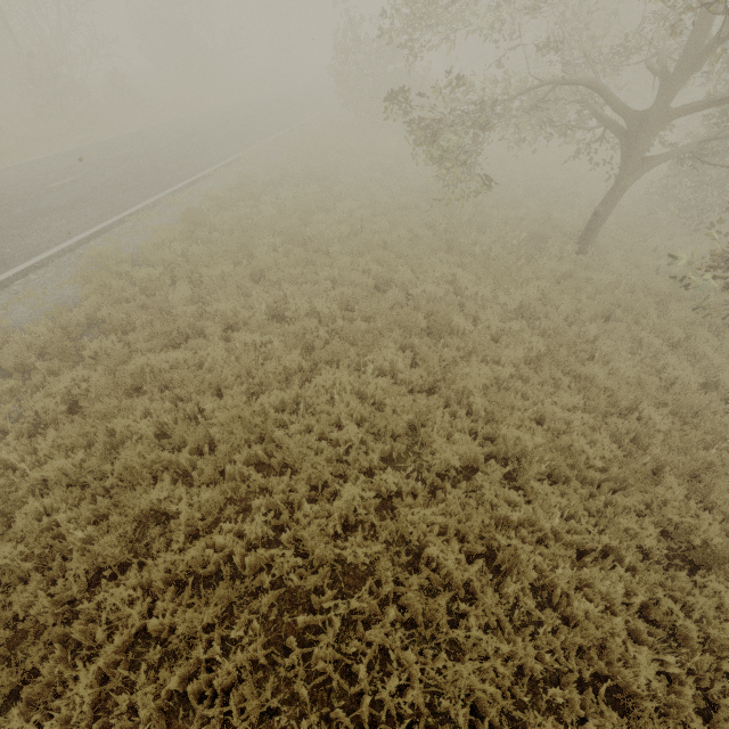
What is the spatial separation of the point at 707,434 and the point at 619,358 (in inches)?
80.2

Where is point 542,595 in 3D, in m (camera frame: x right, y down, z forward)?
(2.28, 2.95, 4.66)

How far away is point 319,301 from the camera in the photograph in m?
8.27

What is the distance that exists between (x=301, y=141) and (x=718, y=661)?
878 inches

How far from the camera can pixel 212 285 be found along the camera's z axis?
8664 millimetres

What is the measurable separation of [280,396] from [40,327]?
4.67m

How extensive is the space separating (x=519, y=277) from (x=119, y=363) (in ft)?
31.9

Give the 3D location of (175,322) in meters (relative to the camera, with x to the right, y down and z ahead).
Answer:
(-3.88, -0.86, 7.51)

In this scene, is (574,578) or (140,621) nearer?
(140,621)

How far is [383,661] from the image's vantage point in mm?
4102

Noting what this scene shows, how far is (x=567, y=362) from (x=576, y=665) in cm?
500

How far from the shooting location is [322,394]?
21.0ft

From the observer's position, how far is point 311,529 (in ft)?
14.9

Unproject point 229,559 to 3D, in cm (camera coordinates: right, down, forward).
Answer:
(-177, 256, 478)

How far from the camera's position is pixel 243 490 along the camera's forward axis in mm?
5406

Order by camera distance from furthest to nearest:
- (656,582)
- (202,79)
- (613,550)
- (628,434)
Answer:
(202,79) → (628,434) → (613,550) → (656,582)

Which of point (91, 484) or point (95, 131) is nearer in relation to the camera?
point (91, 484)

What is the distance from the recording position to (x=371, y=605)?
434cm

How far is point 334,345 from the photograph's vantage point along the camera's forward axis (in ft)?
23.6

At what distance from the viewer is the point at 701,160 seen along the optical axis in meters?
9.45

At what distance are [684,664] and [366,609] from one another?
12.1 ft

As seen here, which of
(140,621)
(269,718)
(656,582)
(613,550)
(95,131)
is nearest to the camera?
(269,718)
